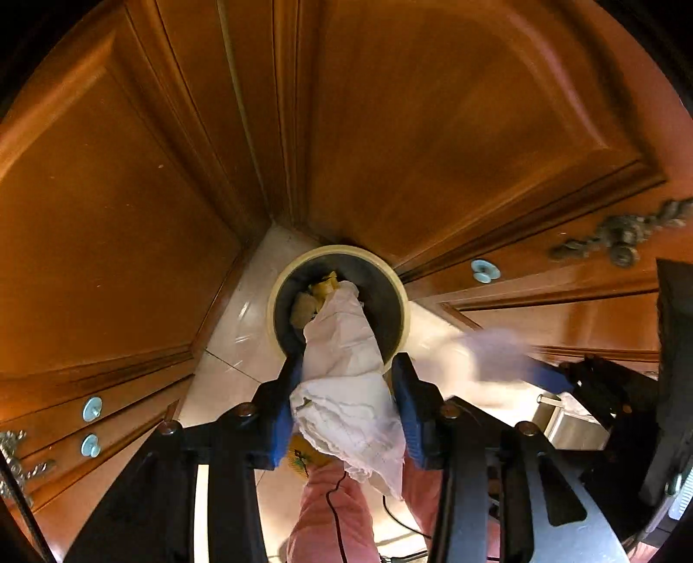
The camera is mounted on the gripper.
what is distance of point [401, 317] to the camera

about 456 millimeters

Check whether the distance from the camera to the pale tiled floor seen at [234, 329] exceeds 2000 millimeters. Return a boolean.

false

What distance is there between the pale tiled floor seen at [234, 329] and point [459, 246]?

about 535 millimeters

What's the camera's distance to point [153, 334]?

about 302 millimeters

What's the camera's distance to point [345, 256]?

about 467 millimeters

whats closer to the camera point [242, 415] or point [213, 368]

point [242, 415]

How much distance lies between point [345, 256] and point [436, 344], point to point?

about 373 millimeters

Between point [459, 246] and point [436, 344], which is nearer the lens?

point [459, 246]

